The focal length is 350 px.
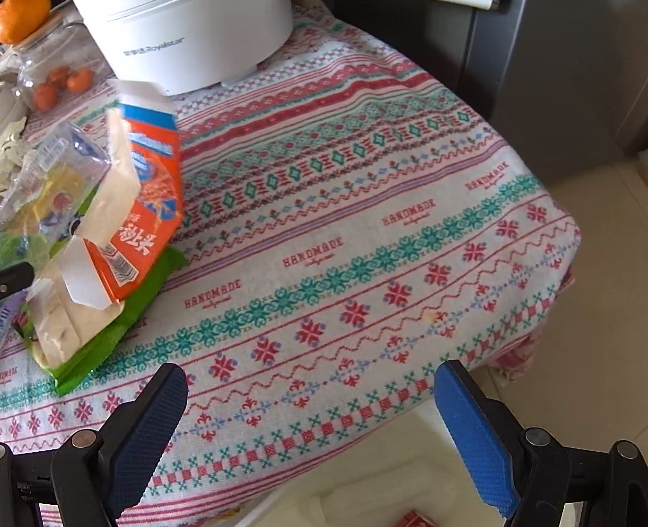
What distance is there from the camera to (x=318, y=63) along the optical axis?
0.324m

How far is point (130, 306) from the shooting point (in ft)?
0.670

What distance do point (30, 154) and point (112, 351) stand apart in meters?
0.260

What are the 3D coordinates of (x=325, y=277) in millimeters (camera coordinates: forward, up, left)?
(221, -9, -1)

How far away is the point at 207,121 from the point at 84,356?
22.8 cm

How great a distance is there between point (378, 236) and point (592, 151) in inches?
25.16

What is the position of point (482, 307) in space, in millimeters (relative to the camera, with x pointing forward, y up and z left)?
(191, -25, -92)

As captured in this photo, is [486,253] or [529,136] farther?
[529,136]

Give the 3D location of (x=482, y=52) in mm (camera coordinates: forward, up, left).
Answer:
(329, 245, -186)

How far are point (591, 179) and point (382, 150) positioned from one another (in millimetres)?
694

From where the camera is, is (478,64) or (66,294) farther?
(478,64)

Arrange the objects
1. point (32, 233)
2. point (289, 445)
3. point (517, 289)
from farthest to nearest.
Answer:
point (32, 233)
point (517, 289)
point (289, 445)

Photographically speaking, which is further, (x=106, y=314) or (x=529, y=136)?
(x=529, y=136)

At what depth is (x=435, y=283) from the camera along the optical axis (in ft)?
0.688

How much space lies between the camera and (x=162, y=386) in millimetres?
77

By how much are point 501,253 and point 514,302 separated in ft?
0.105

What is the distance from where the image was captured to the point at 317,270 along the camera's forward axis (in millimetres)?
223

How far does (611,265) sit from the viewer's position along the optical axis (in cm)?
54.3

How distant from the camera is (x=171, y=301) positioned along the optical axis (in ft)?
0.728

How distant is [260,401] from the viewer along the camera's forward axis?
0.623 feet

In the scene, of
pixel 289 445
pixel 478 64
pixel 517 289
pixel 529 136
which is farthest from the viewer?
pixel 529 136

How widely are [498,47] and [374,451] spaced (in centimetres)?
47.8

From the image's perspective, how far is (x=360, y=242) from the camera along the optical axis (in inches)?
9.03
